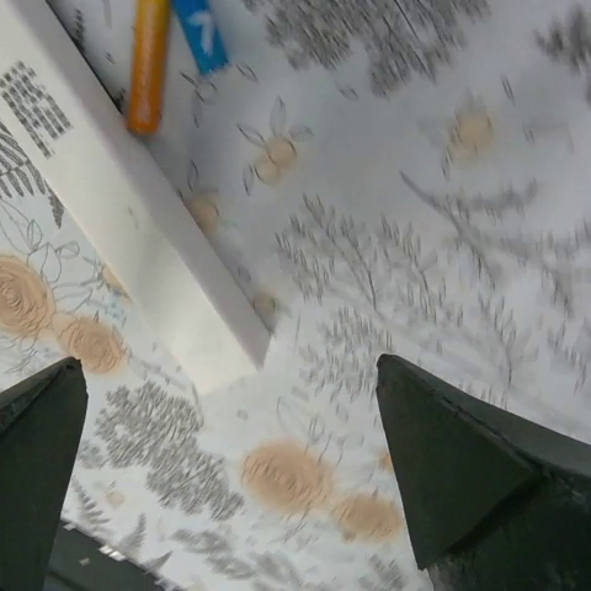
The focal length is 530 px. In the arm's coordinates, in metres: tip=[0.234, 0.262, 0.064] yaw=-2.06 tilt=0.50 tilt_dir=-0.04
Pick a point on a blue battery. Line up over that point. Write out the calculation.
Blue battery: pixel (197, 40)
Going straight down, the gripper lands at: (270, 284)
Gap right in the image ~ -0.022 m
Gap up in the image ~ 0.084 m
Image right, in the arm's axes = (cos(yaw), sin(yaw)) = (cos(-2.06), sin(-2.06)) = (-0.470, -0.883)
Image up, in the arm's axes = (-sin(yaw), cos(yaw)) = (0.883, -0.470)
Move = gap right * image right + gap up * image up = -0.022 * (-0.470, -0.883) + 0.084 * (0.883, -0.470) = (0.085, -0.020) m
Goal = tip + move = (0.234, 0.262) + (0.085, -0.020) = (0.319, 0.242) m
Distance to move = sqrt(0.085**2 + (-0.020)**2) = 0.087 m
Lined up to begin with (within 0.02 m)? 0.087 >= 0.02, so no
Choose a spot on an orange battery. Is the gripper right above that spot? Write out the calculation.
Orange battery: pixel (147, 117)
Going straight down, the gripper lands at: (270, 284)
Gap right in the image ~ -0.042 m
Gap up in the image ~ 0.062 m
Image right, in the arm's axes = (cos(yaw), sin(yaw)) = (cos(-2.06), sin(-2.06)) = (-0.470, -0.883)
Image up, in the arm's axes = (-sin(yaw), cos(yaw)) = (0.883, -0.470)
Move = gap right * image right + gap up * image up = -0.042 * (-0.470, -0.883) + 0.062 * (0.883, -0.470) = (0.074, 0.008) m
Goal = tip + move = (0.234, 0.262) + (0.074, 0.008) = (0.308, 0.270) m
Distance to move = sqrt(0.074**2 + 0.008**2) = 0.074 m
Lined up (within 0.02 m)? 0.074 >= 0.02, so no
